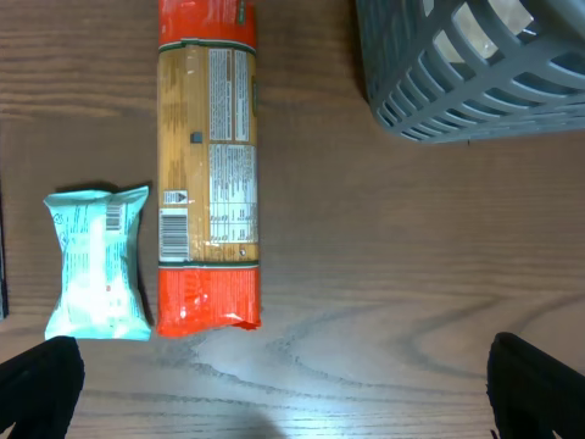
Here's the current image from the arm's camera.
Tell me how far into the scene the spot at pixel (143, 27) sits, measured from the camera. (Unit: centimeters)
Looking through the camera, the spot at pixel (143, 27) is about 34.6 cm away.
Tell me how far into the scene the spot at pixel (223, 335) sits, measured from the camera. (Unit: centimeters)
The spot at pixel (223, 335) is at a depth of 35.0 cm.
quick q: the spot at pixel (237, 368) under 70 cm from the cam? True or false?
True.
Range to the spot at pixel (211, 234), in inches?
The z-distance from the camera to the spot at pixel (211, 234) is 12.5 in.
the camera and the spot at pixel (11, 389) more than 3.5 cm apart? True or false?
True.
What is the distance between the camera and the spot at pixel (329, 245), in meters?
The spot at pixel (329, 245) is at a depth of 0.359 m.
